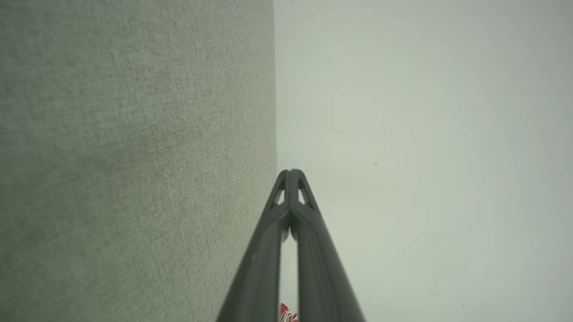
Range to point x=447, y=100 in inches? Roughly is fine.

Around 17 inches.

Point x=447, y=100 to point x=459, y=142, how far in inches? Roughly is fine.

Around 4 inches.

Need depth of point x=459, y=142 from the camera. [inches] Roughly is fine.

Around 18 inches.

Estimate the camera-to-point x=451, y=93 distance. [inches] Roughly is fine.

Around 17 inches.

